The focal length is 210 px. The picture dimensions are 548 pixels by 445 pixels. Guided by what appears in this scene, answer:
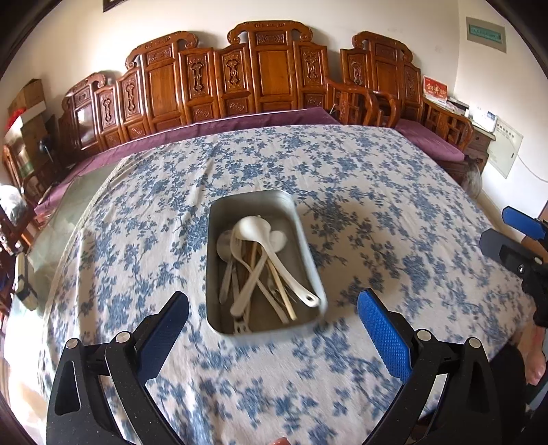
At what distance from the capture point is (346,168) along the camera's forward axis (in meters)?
0.462

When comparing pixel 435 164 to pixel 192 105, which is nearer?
pixel 435 164

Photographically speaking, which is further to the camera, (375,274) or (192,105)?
(192,105)

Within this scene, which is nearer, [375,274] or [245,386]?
[245,386]

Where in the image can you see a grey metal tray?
(298, 246)

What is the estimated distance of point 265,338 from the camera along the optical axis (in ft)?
0.641

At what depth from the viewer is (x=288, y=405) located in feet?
0.556

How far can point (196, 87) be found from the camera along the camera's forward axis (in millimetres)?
1006

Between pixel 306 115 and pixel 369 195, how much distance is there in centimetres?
89.5

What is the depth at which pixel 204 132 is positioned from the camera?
0.968 m

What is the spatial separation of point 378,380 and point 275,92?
1.385m

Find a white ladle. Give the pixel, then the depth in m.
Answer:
(271, 250), 0.278 m

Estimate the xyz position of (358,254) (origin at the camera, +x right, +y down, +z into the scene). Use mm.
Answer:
(129, 33, 300)

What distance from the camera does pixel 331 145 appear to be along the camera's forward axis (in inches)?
21.56

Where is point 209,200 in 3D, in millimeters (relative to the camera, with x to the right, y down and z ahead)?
(-127, -64, 398)

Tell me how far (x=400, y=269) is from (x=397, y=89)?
1.536 m

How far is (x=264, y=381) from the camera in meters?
0.190

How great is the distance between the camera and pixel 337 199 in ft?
1.265

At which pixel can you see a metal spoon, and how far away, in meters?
[224, 250], 0.297 meters

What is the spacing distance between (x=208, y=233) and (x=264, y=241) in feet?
0.247
